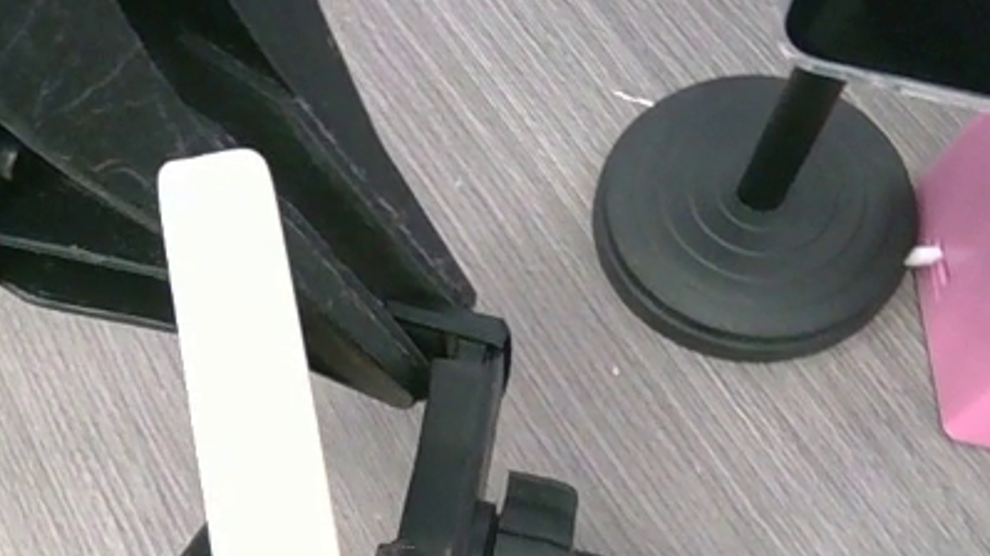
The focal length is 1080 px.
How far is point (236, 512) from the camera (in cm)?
10.4
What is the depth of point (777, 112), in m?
0.335
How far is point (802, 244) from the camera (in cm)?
37.2
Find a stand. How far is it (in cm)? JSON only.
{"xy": [755, 237], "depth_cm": 37.4}
